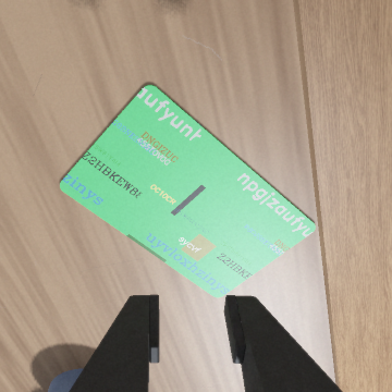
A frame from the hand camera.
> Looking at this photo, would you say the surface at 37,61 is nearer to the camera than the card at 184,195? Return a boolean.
True
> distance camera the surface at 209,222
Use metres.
About 0.17 m
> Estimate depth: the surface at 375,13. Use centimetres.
About 77 cm
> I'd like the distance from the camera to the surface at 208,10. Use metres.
About 0.13 m
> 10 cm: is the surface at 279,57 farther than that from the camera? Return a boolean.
True
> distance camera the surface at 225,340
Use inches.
About 8 in
